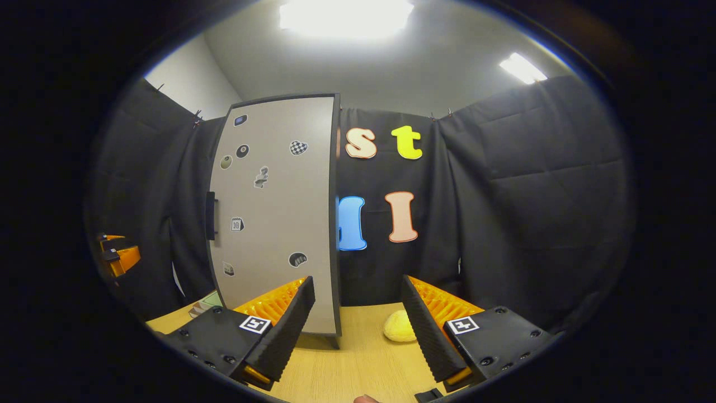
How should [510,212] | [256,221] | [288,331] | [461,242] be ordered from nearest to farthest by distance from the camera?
1. [288,331]
2. [256,221]
3. [510,212]
4. [461,242]

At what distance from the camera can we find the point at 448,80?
1.419 metres

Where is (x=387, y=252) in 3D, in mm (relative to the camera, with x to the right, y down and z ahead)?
(156, 289, 947)

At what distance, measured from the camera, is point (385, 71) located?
1.464m

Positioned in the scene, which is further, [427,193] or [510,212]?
[427,193]

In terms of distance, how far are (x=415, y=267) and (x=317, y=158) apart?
0.895m

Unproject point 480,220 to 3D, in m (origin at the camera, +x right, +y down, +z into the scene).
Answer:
(0.623, 0.087, 0.764)

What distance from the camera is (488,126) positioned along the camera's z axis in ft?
2.318

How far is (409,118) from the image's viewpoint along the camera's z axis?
1.092m

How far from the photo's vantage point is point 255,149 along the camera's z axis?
1.153 feet

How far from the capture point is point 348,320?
59.8cm

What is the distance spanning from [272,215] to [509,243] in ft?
3.106

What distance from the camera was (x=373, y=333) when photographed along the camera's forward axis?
494 mm

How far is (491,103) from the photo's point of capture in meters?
0.652

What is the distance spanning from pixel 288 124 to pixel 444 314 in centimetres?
46.0

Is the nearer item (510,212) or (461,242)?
(510,212)

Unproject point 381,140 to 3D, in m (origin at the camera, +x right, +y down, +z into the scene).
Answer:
(0.141, -0.456, 1.039)

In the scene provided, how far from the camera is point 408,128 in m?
1.073

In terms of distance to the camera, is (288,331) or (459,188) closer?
(288,331)

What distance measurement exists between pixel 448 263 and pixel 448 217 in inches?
11.89

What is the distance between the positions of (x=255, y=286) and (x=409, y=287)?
14.75 inches

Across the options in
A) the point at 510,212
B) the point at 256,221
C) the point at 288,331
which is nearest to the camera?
the point at 288,331

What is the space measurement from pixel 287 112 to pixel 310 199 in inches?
10.24
